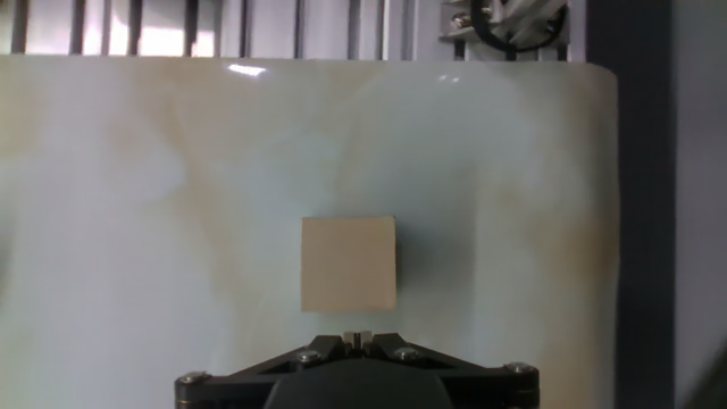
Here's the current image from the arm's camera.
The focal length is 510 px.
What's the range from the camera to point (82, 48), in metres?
Roughly 0.373 metres
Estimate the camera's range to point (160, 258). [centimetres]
Roughly 36.5 centimetres
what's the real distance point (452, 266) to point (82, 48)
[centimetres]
Roughly 31.3 centimetres
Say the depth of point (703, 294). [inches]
Roughly 17.8 inches
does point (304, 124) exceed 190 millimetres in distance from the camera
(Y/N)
Y
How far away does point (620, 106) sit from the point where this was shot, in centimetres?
Roughly 41.6 centimetres
